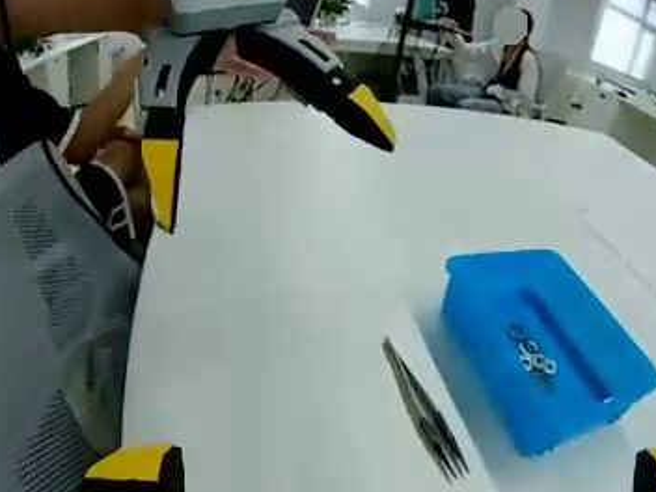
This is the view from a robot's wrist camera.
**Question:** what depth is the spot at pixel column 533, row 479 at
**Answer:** 20.1 centimeters

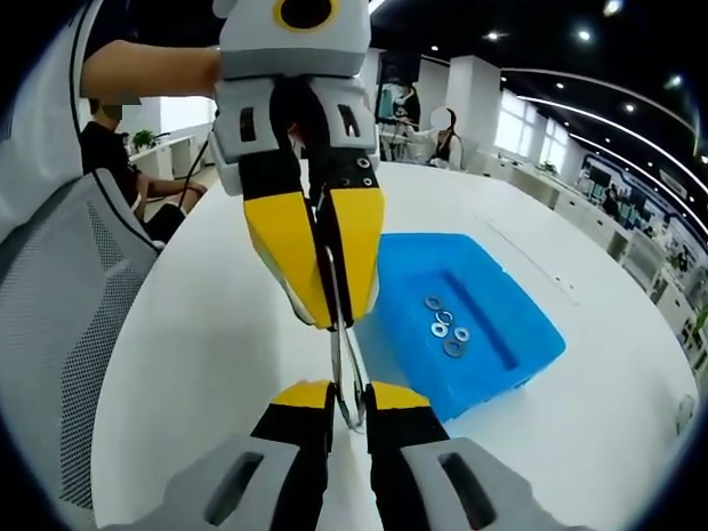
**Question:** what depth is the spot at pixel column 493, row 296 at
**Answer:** 20.8 centimeters

